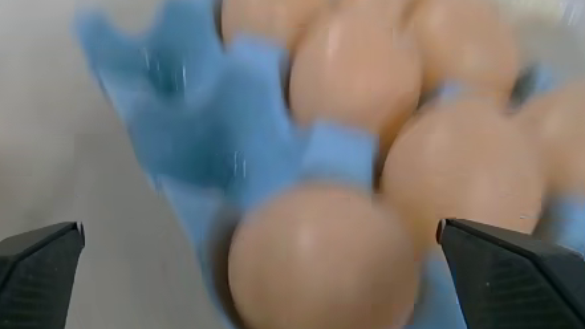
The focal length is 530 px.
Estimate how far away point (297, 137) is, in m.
0.152
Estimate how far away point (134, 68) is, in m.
0.169
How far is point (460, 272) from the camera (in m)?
0.096
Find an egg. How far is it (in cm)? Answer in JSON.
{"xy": [321, 258], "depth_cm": 10.3}
